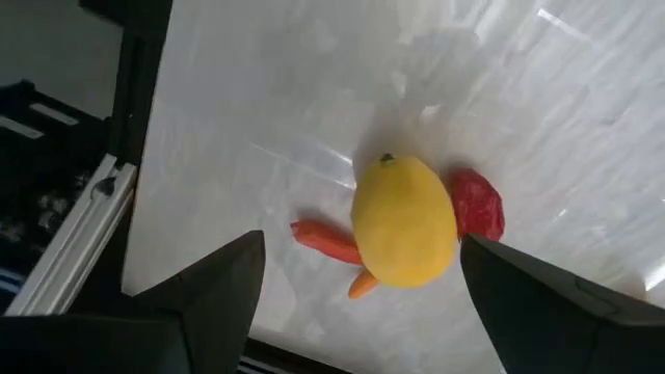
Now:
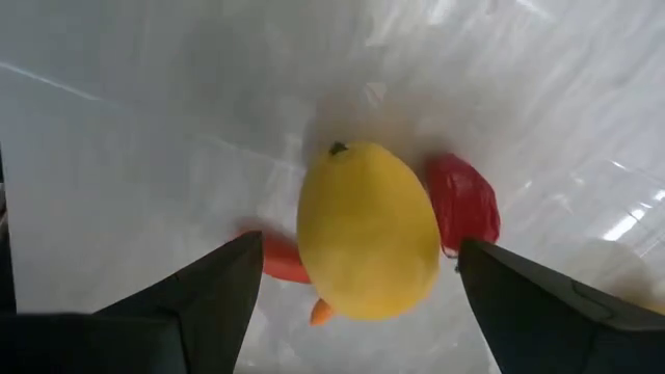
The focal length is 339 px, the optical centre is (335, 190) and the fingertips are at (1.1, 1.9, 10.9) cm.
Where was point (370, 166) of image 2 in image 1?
[409, 173]
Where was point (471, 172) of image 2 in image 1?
[484, 184]
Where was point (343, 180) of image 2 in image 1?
[388, 181]
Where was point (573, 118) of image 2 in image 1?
[567, 148]
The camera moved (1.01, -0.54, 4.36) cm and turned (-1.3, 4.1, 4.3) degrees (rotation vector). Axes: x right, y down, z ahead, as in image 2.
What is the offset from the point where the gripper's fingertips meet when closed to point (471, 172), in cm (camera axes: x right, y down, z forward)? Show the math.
In image 1: (484, 184)
Lens distortion: small, but the shift is too small to rely on once the turn is undone
Depth by eye ≈ 12.5 cm
Right of the camera = (x - centre x) × depth / focal length = (471 - 335) × 12.5 / 339 = 5.0 cm
Down from the camera = (y - centre y) × depth / focal length = (172 - 190) × 12.5 / 339 = -0.7 cm
Offset = (right, down, depth) - fingertips = (5.0, -0.7, 12.5) - (1.1, 1.9, 10.9) = (3.9, -2.6, 1.6) cm
Would the fingertips close on that exact spot? no
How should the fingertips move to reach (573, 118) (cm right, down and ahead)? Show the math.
In image 1: (567, 148)
Lens distortion: small
Without the rotation = (567, 148) rotated by (1.3, -4.1, -4.3) degrees = (530, 126)
Parallax in x = 530 - 573 = -43 px
Pixels from centre = 530 - 335 = 195 px
Depth = (focal length × move right - pixels from centre × move ahead) / parallax = (339 × 1.01 - 195 × 4.36) / (-43) = (342.39 - 850.2) / (-43) = -507.81 / (-43) = 11.8 cm
Right of the camera = (x - centre x) × depth / focal length = (573 - 335) × 11.8 / 339 = 8.3 cm
Down from the camera = (y - centre y) × depth / focal length = (118 - 190) × 11.8 / 339 = -2.5 cm
Offset = (right, down, depth) - fingertips = (8.3, -2.5, 11.8) - (1.1, 1.9, 10.9) = (7.2, -4.4, 0.9) cm
Would the fingertips close on that exact spot? no
